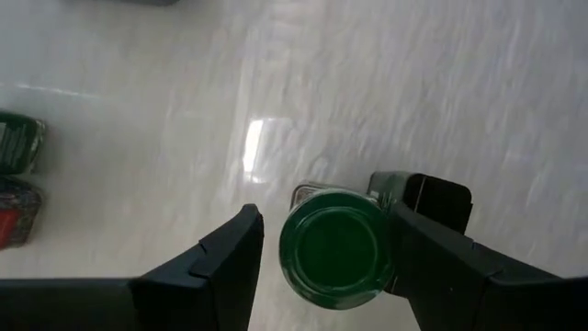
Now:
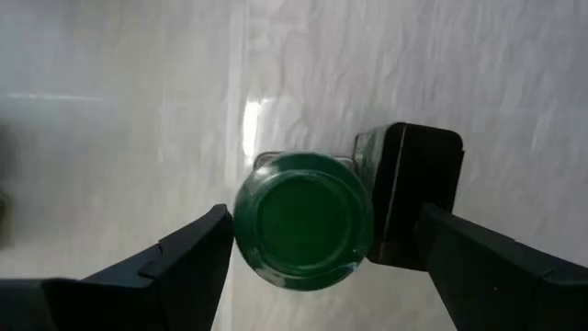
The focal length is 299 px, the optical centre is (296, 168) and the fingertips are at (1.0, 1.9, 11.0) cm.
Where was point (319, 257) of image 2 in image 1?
[349, 282]
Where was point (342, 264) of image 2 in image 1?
[367, 290]
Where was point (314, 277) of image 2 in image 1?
[343, 298]
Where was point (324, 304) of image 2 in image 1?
[328, 327]
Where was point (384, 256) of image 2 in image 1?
[395, 288]
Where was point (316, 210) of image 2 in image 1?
[350, 242]
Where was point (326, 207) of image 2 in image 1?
[359, 240]
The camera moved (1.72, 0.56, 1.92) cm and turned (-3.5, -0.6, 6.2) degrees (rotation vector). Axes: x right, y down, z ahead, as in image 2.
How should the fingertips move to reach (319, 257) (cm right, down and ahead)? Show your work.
Same point in image 1: (349, 282)
Lens distortion: small
With the camera's turn undone = (349, 282) rotated by (3.5, 0.6, -6.2) degrees = (362, 255)
Parallax in x = 362 - 319 = 43 px
Pixels from centre = 362 - 296 = 66 px
Depth = (focal length * move right - pixels from centre * move ahead) / parallax = (299 * 1.72 - 66 * 1.92) / 43 = (514.28 - 126.72) / 43 = 387.56 / 43 = 9.0 cm
Right of the camera = (x - centre x) * depth / focal length = (319 - 296) * 9.0 / 299 = 0.7 cm
Down from the camera = (y - centre y) * depth / focal length = (257 - 168) * 9.0 / 299 = 2.7 cm
From the fingertips = (right, down, depth) - fingertips = (0.7, 2.7, 9.0) - (1.0, 1.9, 11.0) = (-0.3, 0.8, -2.0) cm
Between the fingers? yes
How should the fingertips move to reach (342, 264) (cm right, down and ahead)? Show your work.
Same point in image 1: (367, 290)
Lens distortion: small
With the camera's turn undone = (367, 290) rotated by (3.5, 0.6, -6.2) degrees = (380, 261)
Parallax in x = 380 - 342 = 38 px
Pixels from centre = 380 - 296 = 84 px
Depth = (focal length * move right - pixels from centre * move ahead) / parallax = (299 * 1.72 - 84 * 1.92) / 38 = (514.28 - 161.28) / 38 = 353 / 38 = 9.3 cm
Right of the camera = (x - centre x) * depth / focal length = (342 - 296) * 9.3 / 299 = 1.4 cm
Down from the camera = (y - centre y) * depth / focal length = (264 - 168) * 9.3 / 299 = 3.0 cm
From the fingertips = (right, down, depth) - fingertips = (1.4, 3.0, 9.3) - (1.0, 1.9, 11.0) = (0.4, 1.1, -1.7) cm
Between the fingers? yes
